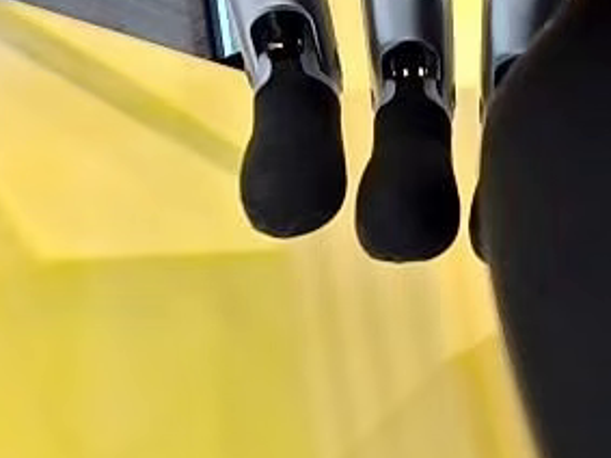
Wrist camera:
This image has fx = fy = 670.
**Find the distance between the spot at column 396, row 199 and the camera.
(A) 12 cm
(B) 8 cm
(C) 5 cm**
A

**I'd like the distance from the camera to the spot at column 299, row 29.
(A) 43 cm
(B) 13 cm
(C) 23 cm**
B

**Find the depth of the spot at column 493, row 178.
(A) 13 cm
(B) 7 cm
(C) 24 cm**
B

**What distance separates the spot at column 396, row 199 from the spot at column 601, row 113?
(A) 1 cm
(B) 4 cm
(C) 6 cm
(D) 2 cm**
C

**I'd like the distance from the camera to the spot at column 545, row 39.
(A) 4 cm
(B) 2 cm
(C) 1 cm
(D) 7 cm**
D

